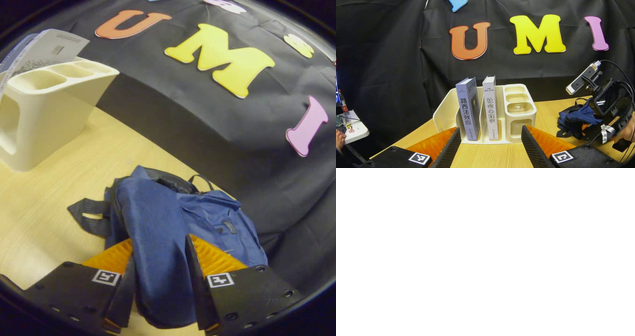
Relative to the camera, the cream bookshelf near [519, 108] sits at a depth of 386 mm.
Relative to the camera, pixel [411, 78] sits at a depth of 764 mm.
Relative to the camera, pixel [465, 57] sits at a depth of 778 mm.
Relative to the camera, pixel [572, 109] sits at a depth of 421 mm.
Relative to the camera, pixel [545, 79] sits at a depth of 670 mm.
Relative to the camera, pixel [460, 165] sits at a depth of 265 mm.
